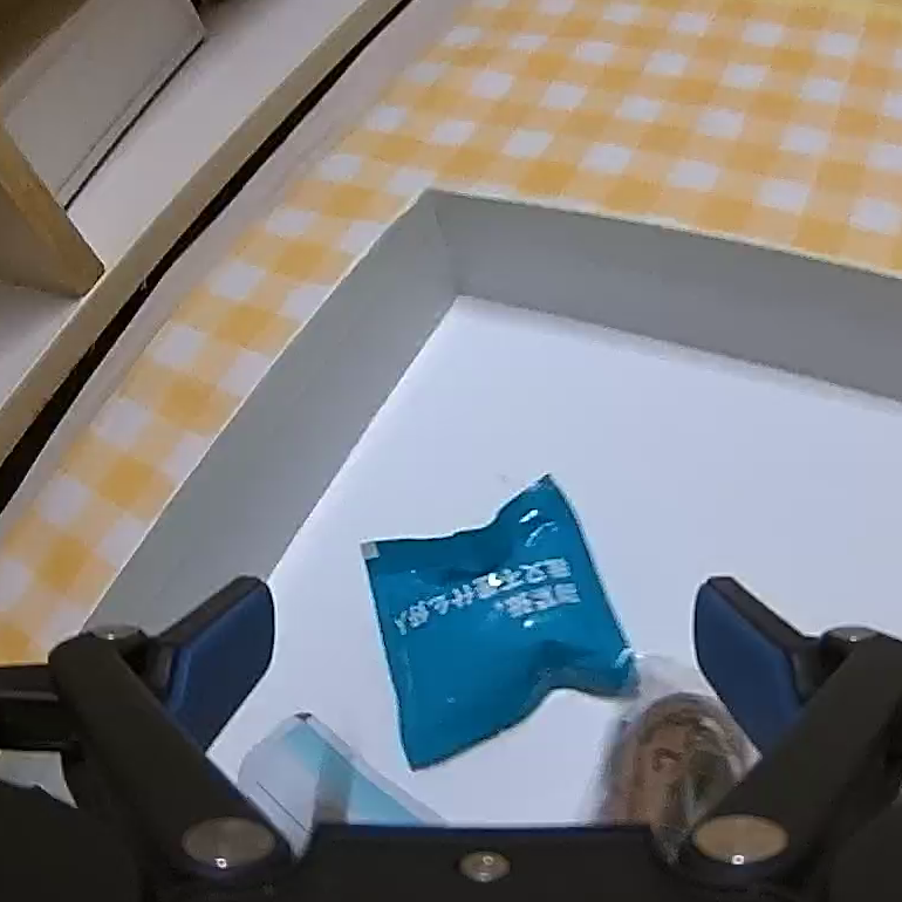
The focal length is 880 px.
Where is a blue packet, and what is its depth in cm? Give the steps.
Position in the image: (494, 616)
Endpoints: (388, 658), (599, 579)
Apparent span = √((599 − 388)² + (658 − 579)²) = 225 px
True span ≈ 6.1 cm
Distance from the camera = focal length × true span ÷ apparent span = 880 × 6.1 ÷ 225 = 23.9 cm
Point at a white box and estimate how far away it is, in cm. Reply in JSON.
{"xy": [104, 61], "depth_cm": 42.3}
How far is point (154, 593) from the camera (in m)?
0.22
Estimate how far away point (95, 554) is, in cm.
28.3
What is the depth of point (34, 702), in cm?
7.9
